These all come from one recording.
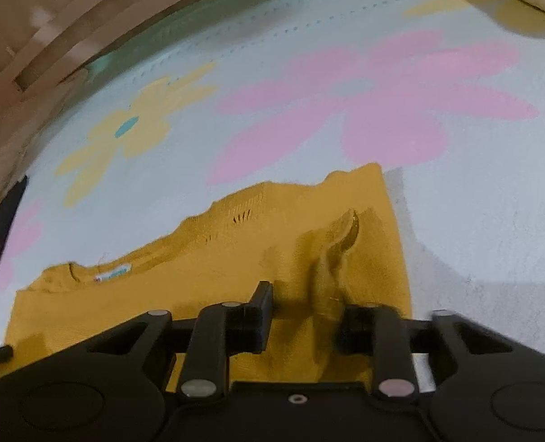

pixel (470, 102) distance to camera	198 millimetres.
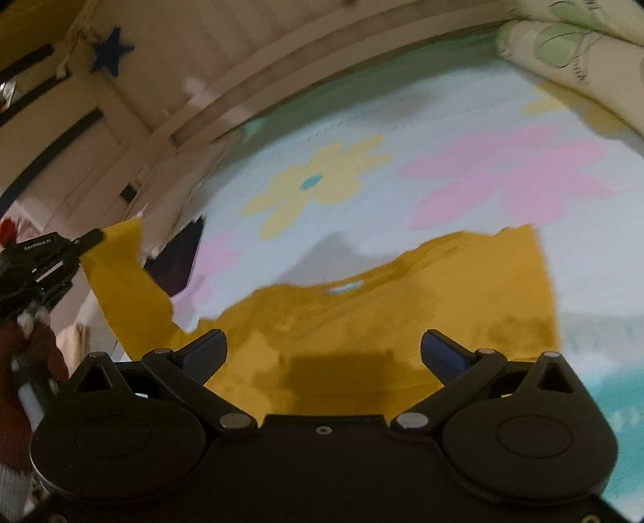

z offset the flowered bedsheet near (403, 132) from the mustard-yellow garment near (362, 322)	195 millimetres.
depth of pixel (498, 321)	222 millimetres.
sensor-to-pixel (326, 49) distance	785 millimetres.
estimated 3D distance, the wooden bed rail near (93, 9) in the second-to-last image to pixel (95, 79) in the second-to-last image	254 millimetres.
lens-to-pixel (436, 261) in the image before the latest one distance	149 millimetres.
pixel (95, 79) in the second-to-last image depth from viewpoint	775 millimetres.
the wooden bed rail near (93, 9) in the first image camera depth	763 millimetres.
